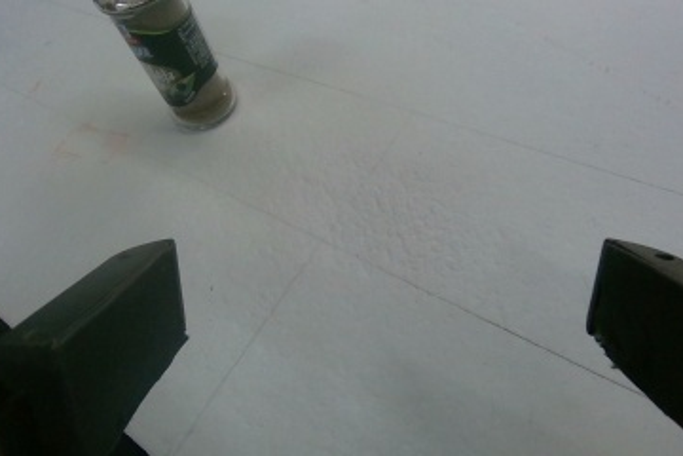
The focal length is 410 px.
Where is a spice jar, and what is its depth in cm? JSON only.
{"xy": [156, 23], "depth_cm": 19.1}
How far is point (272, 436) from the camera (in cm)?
15.5
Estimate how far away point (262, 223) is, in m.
0.206
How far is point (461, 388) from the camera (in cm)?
15.3
